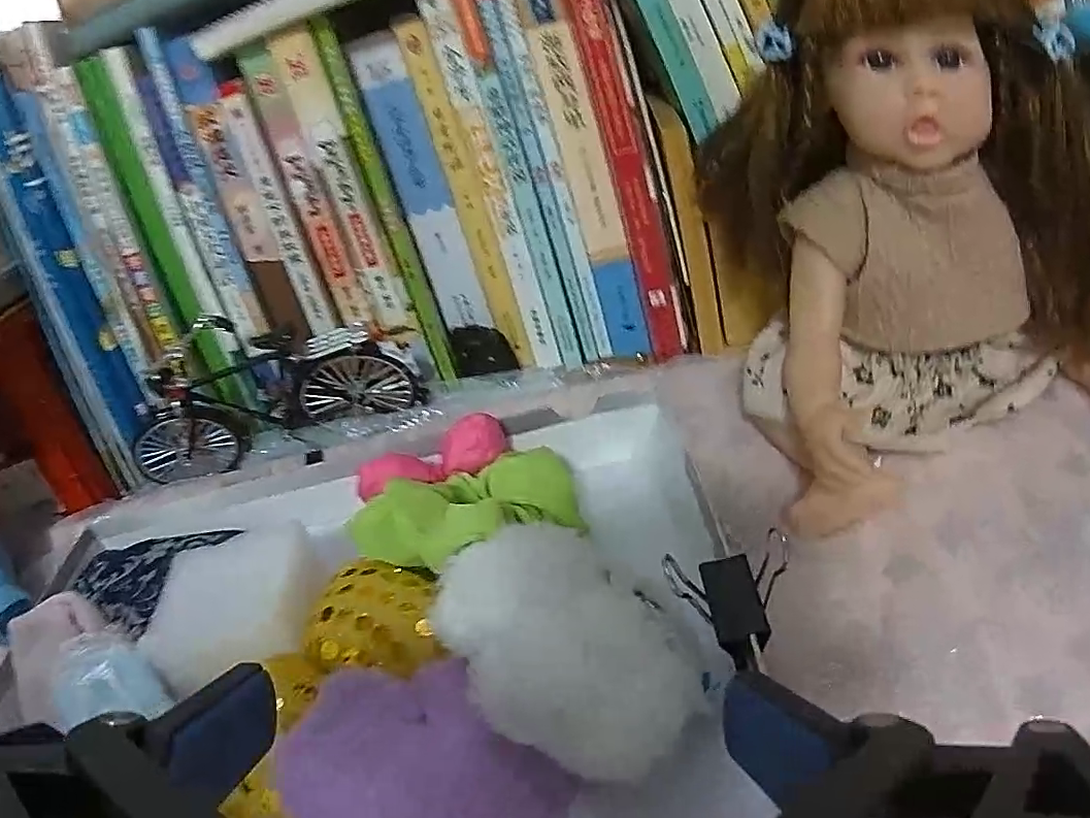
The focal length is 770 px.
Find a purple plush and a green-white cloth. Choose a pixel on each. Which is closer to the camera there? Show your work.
Purple plush: at (392, 775), depth: about 17.8 cm
Green-white cloth: at (415, 523), depth: about 26.0 cm
Comparison: 17.8 < 26.0
Closer: purple plush
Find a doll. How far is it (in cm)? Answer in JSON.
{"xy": [907, 155], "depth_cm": 24.2}
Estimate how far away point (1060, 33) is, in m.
0.197
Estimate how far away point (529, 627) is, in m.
0.205
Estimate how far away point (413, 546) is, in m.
0.258
